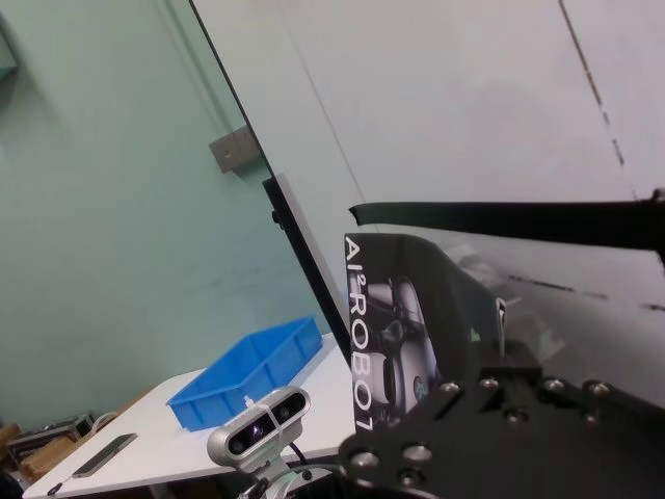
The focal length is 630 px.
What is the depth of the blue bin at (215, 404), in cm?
148.4
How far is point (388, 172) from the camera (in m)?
0.363
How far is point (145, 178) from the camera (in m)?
1.751
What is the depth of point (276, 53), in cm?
48.3
